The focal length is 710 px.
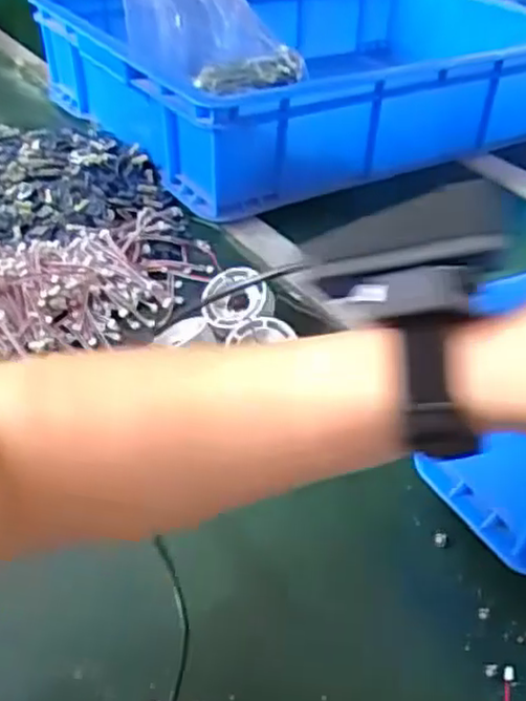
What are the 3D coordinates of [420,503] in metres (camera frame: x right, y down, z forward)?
(0.100, 0.097, 0.440)

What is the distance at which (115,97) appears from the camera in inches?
31.69

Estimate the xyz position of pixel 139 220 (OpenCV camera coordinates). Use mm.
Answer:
(-115, -121, 687)

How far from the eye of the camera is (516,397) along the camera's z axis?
8.71 inches

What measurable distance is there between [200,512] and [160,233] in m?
0.435

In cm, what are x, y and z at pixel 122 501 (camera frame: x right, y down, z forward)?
(-5.2, 5.6, 26.6)

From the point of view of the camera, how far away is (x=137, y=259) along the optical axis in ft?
2.150

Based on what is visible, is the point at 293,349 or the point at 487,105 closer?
the point at 293,349

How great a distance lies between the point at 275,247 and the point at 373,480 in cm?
32.7

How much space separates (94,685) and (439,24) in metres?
1.122

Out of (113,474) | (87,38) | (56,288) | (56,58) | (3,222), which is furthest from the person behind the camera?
(56,58)

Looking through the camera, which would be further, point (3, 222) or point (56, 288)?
point (3, 222)

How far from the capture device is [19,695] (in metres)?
0.408

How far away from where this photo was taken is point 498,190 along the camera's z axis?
844 millimetres

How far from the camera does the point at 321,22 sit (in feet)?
3.812

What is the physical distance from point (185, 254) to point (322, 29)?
0.685m

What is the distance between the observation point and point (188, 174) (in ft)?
2.376

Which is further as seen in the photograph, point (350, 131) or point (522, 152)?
point (522, 152)

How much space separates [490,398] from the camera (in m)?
0.225

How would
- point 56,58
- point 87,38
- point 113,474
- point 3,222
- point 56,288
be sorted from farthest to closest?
point 56,58 → point 87,38 → point 3,222 → point 56,288 → point 113,474

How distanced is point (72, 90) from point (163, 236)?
1.102ft

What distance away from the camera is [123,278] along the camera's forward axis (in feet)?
2.017

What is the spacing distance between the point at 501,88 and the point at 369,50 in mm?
471
